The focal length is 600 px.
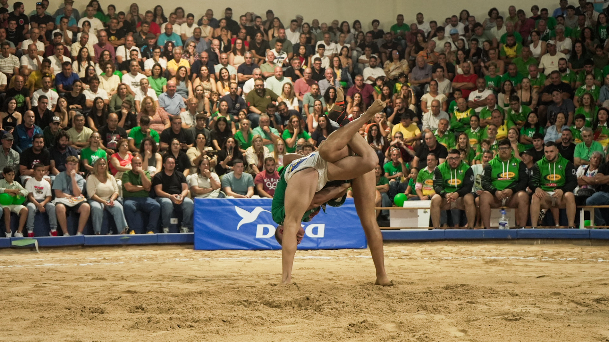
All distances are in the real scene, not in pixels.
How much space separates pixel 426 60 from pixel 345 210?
280 inches

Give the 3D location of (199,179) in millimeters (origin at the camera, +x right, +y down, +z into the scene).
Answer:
(-1964, 165, 11141)

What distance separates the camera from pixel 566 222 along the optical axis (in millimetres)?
10758

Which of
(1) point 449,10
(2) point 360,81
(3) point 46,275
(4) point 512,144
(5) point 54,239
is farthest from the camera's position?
(1) point 449,10

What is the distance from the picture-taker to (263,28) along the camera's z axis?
659 inches

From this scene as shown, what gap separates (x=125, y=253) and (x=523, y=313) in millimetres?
6605

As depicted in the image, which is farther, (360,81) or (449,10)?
(449,10)

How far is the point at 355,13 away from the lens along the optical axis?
18.4 m

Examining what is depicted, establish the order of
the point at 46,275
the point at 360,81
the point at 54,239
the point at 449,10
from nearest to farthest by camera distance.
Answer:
the point at 46,275, the point at 54,239, the point at 360,81, the point at 449,10

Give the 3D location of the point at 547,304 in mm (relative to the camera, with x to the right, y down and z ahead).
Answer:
(1812, 992, 4441)

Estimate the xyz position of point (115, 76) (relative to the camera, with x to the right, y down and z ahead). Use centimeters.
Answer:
(-427, -215, 1348)

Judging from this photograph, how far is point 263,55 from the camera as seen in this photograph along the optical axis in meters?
16.0

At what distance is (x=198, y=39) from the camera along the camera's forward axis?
15.6 meters

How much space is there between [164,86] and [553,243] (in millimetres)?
8916

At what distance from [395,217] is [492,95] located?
4074 mm

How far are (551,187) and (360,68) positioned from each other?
667cm

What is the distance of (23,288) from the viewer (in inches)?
217

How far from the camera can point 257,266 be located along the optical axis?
745 centimetres

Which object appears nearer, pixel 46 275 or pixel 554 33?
pixel 46 275

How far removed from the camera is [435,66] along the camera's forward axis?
588 inches

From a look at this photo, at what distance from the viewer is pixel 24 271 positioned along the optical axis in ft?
22.6

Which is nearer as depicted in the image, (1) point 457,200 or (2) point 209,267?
(2) point 209,267

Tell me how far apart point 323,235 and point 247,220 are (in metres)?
1.27
